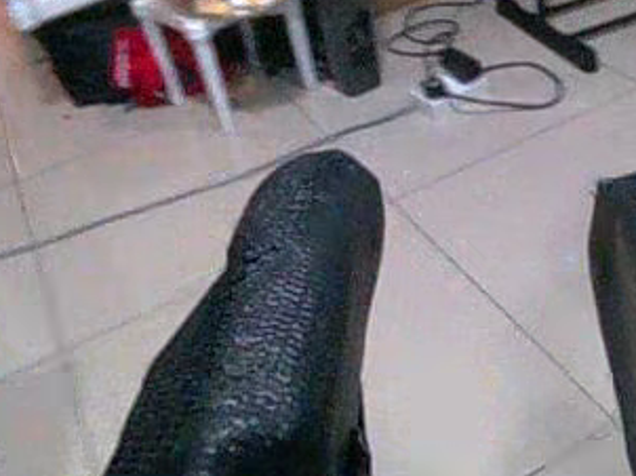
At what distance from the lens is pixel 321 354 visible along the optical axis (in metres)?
0.06

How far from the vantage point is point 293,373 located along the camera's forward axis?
6.4 cm

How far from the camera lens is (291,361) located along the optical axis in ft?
0.21

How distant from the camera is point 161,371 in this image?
72 mm

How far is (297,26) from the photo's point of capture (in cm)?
173.0
